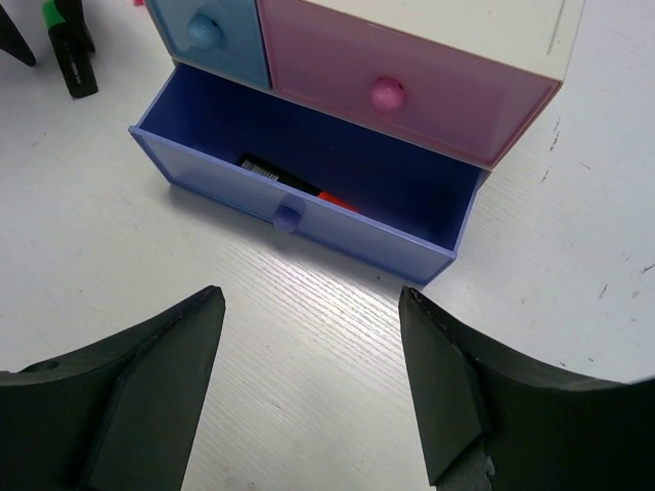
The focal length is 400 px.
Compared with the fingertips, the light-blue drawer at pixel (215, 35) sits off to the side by 6.0 cm to the left.
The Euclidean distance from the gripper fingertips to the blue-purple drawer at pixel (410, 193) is 20.6 cm.
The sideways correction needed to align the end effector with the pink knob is 3.8 cm to the right.
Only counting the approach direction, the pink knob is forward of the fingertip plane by 12.0 cm.
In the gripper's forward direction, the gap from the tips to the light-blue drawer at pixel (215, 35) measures 16.1 cm.
